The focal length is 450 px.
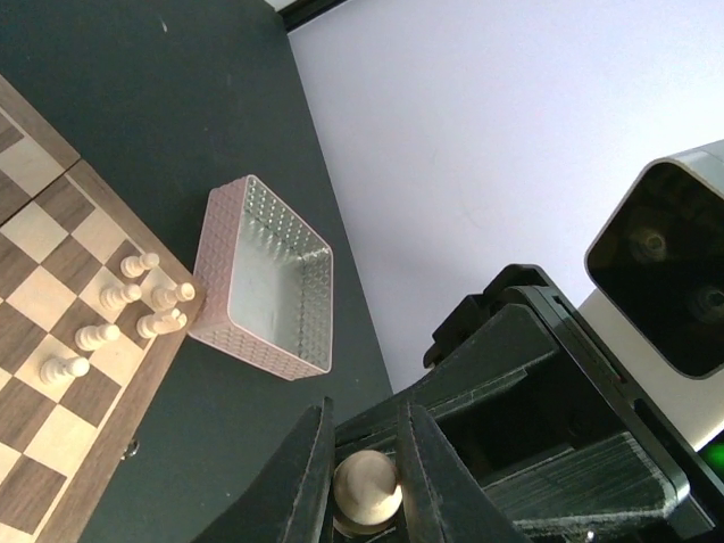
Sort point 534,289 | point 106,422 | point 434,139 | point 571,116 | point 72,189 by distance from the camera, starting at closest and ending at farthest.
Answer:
point 534,289 < point 106,422 < point 72,189 < point 571,116 < point 434,139

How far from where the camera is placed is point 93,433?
0.909 feet

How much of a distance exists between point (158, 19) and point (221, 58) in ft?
0.326

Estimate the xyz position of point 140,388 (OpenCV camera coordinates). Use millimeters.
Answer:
(-157, 83, 314)

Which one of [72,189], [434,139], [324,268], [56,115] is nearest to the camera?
[72,189]

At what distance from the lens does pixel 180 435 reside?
0.361 m

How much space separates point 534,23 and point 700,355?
71.3cm

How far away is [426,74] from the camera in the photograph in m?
0.737

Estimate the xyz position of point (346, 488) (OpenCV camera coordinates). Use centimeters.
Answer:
(-0.3, 4.0, 8.1)

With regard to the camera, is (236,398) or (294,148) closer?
(236,398)

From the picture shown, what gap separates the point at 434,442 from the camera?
2.83 inches

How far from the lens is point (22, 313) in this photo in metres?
0.257

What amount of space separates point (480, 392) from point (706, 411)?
6.6cm

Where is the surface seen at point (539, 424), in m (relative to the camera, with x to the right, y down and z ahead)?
(0.055, 0.047, 0.137)

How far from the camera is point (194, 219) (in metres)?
0.443

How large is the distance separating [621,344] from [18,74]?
1.335ft

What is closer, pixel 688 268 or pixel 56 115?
pixel 688 268

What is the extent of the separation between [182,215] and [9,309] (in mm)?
194

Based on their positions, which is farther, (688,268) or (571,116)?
(571,116)

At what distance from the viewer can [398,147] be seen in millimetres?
768

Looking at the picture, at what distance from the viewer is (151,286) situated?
0.345m

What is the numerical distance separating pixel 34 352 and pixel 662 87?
77.3 cm

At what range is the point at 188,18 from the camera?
0.521m
